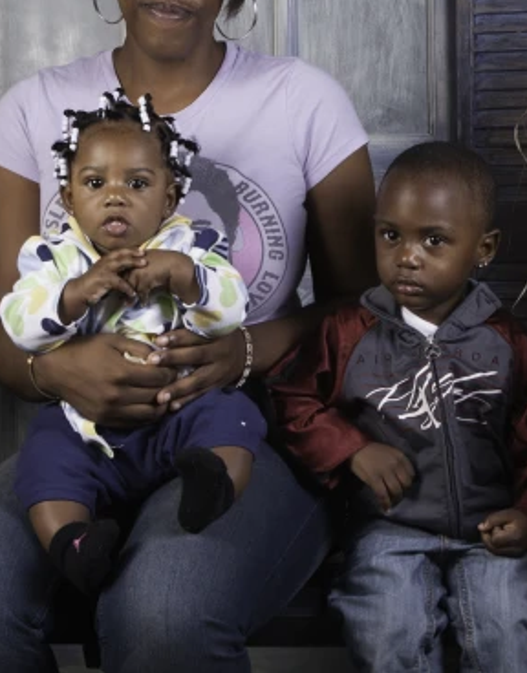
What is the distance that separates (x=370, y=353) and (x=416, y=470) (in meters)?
0.20

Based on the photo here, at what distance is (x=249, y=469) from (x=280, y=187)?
0.57 m

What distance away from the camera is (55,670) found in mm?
1983

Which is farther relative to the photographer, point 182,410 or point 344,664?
point 344,664

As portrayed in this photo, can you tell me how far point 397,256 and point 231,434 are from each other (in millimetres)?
388

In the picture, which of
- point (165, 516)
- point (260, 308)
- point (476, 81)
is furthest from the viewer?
point (476, 81)

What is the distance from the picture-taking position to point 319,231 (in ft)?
8.02

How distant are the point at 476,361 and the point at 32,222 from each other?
785 mm

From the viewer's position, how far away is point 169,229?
84.2 inches

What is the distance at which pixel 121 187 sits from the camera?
2.08 m

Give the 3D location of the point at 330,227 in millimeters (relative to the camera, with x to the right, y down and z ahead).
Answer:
(113, -184, 2432)

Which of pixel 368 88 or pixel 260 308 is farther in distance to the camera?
pixel 368 88

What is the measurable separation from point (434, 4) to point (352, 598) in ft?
4.71

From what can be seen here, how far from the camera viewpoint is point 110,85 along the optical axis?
2446 millimetres

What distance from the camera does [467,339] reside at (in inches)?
87.8

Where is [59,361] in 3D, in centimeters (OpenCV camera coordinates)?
(-30, 4, 210)

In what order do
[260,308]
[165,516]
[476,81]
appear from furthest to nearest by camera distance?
[476,81] → [260,308] → [165,516]

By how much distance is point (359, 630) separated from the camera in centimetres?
212

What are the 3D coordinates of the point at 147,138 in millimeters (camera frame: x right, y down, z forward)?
(-170, -291, 2096)

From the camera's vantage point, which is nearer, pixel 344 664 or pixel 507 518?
pixel 507 518

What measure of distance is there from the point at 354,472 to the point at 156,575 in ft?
1.49

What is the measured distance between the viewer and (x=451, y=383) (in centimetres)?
222

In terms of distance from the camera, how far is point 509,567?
2129 millimetres
